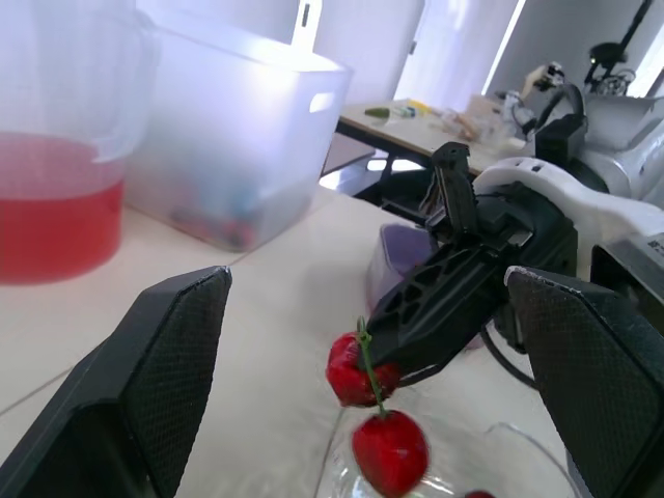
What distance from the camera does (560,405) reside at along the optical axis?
0.254 feet

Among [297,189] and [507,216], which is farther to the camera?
[297,189]

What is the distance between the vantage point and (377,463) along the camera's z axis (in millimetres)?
115

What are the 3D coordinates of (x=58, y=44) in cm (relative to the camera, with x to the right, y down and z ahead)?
(-19.9, -14.9, 29.3)

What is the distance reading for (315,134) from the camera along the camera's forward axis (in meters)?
0.535

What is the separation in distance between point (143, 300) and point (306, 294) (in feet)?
1.330

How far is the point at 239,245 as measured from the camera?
0.503m

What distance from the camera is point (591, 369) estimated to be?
69 mm

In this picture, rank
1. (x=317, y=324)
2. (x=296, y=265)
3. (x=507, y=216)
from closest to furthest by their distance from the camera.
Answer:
(x=507, y=216), (x=317, y=324), (x=296, y=265)

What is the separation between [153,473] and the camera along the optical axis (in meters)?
0.062

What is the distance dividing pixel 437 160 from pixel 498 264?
4.4 cm

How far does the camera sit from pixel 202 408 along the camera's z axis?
7.9 centimetres

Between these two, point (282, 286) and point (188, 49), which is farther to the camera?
point (282, 286)

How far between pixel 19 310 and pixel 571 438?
0.417 meters

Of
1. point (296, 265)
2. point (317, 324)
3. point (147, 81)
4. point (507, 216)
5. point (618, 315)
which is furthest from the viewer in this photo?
point (296, 265)

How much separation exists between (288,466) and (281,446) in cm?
1.6

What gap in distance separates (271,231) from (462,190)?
412 mm

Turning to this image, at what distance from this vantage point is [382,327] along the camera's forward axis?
0.462 ft

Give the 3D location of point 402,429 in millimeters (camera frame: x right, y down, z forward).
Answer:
(20, 53, 119)

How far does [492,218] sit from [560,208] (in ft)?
0.094

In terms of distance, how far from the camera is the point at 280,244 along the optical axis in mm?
555

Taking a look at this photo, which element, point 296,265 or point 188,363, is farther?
point 296,265

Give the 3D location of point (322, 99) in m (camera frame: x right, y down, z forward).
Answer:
(-0.013, -0.185, 0.501)
